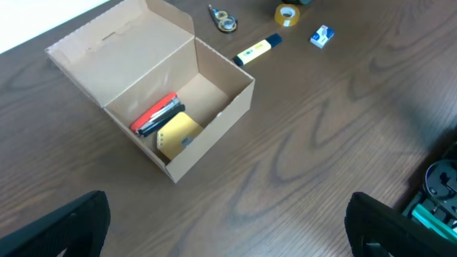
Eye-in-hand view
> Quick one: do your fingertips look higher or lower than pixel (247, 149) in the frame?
lower
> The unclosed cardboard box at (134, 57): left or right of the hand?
left
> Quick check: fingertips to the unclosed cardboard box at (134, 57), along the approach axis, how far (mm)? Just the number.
359
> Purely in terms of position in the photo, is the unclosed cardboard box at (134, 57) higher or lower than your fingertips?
higher
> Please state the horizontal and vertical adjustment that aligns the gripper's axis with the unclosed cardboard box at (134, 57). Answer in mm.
left: 154; down: 33
